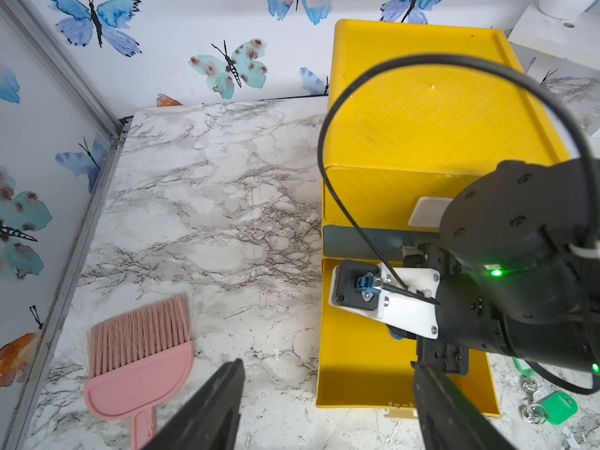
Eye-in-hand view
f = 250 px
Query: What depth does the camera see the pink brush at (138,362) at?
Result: 330 millimeters from the camera.
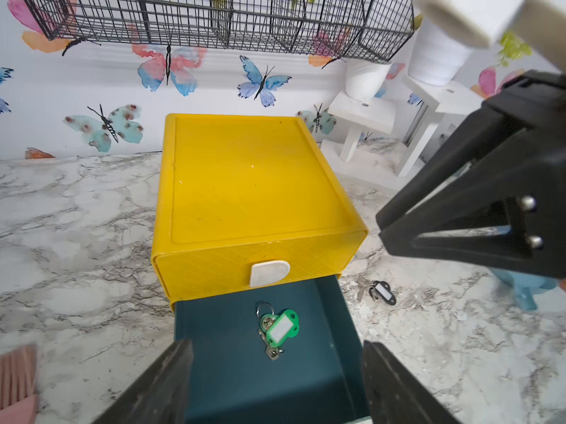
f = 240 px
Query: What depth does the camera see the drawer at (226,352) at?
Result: 263 millimeters from the camera.
